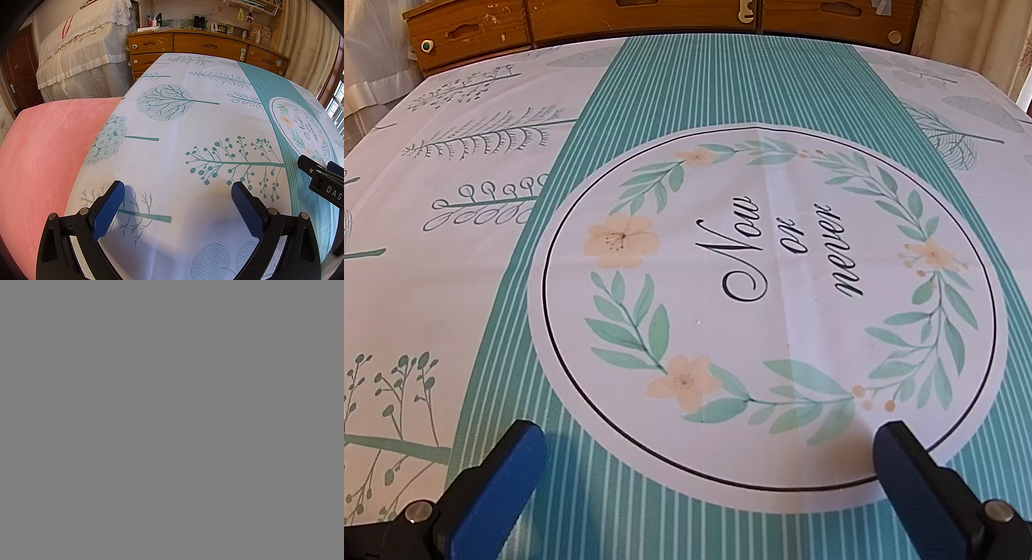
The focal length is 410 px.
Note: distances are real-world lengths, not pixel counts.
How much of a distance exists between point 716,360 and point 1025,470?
11.4 cm

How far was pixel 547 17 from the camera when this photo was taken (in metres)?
0.703

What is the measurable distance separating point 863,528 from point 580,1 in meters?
0.922

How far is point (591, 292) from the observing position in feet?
0.472

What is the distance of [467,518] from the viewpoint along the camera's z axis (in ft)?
0.194

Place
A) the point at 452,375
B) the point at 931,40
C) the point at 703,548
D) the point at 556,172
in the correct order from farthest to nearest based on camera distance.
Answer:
the point at 931,40 > the point at 556,172 > the point at 452,375 > the point at 703,548

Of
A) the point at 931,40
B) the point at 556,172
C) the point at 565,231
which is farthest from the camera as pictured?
the point at 931,40

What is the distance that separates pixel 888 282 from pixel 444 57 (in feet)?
3.479

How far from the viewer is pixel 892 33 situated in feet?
2.158

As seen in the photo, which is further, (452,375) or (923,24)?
(923,24)

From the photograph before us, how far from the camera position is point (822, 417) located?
109 millimetres

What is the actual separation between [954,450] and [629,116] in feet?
0.762

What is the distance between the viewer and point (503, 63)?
33.9 centimetres

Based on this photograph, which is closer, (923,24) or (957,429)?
(957,429)

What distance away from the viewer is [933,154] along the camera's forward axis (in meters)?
0.201

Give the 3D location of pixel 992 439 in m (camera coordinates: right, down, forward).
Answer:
(0.099, 0.051, 0.096)

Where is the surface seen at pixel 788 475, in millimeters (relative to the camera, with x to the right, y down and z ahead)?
(27, 53, 99)

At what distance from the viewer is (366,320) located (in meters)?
0.141

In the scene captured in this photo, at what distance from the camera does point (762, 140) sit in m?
0.205

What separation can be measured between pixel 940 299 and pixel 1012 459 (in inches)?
2.65

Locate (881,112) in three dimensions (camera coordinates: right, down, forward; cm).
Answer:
(12.7, -11.3, 23.2)

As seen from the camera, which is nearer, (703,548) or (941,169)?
(703,548)

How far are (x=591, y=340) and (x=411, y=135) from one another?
272 mm
